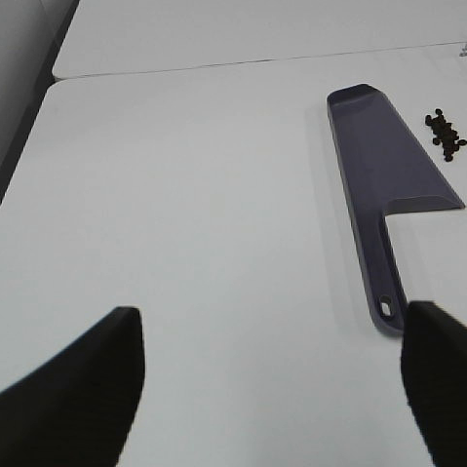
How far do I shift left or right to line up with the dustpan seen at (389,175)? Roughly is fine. Right: 13 cm.
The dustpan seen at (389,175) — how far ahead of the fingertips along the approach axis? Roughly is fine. 38 cm.
